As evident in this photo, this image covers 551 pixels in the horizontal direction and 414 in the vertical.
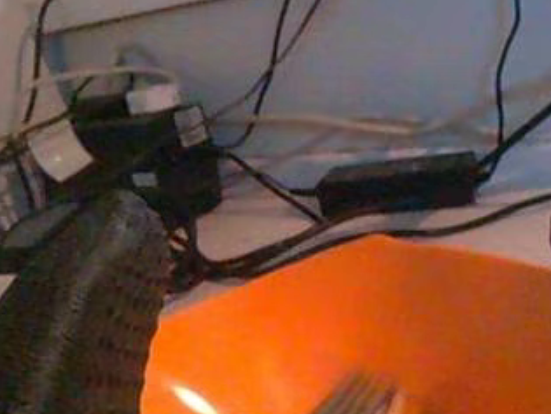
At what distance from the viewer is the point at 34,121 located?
73.6cm

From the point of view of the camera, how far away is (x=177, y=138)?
25.10 inches

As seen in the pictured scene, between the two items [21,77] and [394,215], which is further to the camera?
[21,77]

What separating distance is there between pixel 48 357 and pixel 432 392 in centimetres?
23.8

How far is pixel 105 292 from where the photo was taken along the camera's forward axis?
0.081m

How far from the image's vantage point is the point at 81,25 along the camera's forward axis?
0.736 metres

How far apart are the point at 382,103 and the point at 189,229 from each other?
195 mm

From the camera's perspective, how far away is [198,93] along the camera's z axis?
69.5 centimetres

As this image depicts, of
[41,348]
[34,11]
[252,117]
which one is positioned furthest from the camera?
[34,11]

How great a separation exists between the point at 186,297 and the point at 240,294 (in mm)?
168

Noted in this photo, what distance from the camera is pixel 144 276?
0.309 feet

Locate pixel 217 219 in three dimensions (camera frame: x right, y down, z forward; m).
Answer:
(-0.052, 0.011, 0.641)

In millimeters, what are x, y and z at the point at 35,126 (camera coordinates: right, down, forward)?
(-222, -75, 660)

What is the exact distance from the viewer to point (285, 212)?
61.6 centimetres

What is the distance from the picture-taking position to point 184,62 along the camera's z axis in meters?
0.693

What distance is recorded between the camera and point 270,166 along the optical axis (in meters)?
0.669

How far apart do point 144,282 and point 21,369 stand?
0.028 meters

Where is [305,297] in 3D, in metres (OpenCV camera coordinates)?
(0.014, 0.042, 0.330)

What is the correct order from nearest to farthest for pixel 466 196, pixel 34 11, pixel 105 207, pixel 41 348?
pixel 41 348 < pixel 105 207 < pixel 466 196 < pixel 34 11

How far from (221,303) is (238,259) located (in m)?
0.200

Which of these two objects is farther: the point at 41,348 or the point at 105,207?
the point at 105,207

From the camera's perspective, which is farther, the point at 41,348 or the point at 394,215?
the point at 394,215

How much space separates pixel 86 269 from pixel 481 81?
1.659 ft
